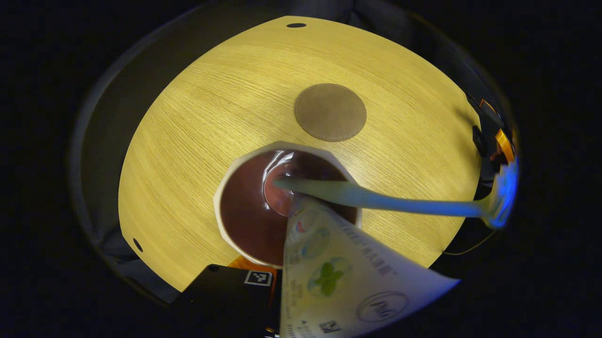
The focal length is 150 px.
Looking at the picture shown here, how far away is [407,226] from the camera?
0.19 m

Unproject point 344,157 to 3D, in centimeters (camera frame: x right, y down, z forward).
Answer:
(6.0, -2.4, 19.7)

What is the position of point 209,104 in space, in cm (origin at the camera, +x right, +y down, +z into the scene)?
(-14.9, -12.8, 19.4)

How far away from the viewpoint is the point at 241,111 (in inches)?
7.55

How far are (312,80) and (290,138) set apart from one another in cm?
11.9

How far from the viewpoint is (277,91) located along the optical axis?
194mm

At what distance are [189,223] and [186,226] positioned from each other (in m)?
0.01

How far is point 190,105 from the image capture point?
198 mm

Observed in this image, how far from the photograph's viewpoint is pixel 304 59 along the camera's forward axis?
0.636 ft

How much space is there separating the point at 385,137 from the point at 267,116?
17.8cm

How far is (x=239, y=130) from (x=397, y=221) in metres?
0.29

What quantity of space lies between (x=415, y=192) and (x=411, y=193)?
0.01 metres

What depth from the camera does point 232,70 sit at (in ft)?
0.64

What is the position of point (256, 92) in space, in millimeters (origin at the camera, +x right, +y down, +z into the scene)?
(-67, -138, 193)

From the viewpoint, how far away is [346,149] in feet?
0.65

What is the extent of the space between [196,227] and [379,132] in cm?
33.5

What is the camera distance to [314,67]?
194 millimetres

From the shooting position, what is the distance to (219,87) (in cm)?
19.4
